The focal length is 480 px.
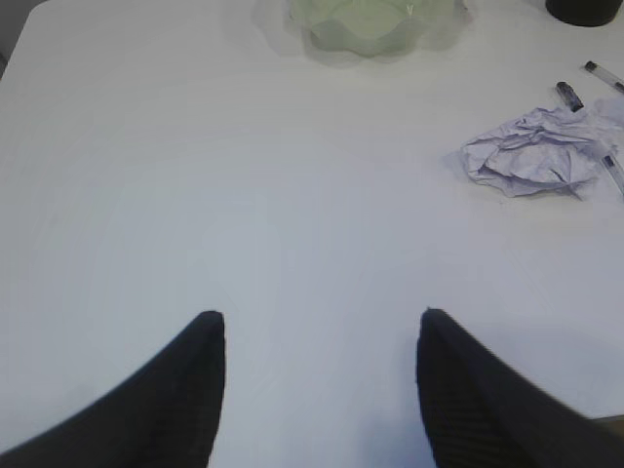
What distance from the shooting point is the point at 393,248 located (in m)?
0.387

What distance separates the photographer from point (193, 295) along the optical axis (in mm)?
367

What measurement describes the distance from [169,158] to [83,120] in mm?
108

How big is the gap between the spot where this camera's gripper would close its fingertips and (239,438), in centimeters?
22.2

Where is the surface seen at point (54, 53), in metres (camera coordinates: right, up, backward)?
(-0.292, 0.186, -0.547)

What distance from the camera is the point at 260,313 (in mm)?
357

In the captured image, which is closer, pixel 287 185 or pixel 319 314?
pixel 319 314

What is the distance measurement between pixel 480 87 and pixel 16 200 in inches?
17.87

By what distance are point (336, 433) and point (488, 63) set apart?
40.6 cm

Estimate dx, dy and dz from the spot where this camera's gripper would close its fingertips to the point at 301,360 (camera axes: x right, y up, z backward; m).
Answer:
(-0.010, -0.068, -0.215)

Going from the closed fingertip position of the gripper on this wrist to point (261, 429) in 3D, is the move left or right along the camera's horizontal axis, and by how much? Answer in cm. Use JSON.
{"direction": "left", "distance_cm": 3.5}

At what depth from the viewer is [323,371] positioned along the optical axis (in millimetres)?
331

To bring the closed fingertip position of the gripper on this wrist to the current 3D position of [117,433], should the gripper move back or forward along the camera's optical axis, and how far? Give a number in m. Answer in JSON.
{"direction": "back", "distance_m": 0.051}

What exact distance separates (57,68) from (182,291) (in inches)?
12.88

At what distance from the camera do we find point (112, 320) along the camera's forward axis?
14.05 inches

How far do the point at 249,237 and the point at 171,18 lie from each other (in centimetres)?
33.8

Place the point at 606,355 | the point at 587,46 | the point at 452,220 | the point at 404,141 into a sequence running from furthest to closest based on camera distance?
1. the point at 587,46
2. the point at 404,141
3. the point at 452,220
4. the point at 606,355

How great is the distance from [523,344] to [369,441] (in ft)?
0.420

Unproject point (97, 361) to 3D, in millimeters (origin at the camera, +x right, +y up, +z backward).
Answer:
(-151, -101, -339)

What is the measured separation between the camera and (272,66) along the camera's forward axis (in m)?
0.524

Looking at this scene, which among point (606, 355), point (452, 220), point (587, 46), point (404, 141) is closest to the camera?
point (606, 355)

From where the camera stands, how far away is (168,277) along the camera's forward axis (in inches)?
14.81

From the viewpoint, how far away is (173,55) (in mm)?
540

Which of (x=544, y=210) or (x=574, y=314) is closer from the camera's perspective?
(x=574, y=314)

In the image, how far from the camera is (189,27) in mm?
570

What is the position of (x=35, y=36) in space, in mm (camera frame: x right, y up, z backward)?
(-325, 212, -567)

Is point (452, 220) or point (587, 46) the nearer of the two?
point (452, 220)
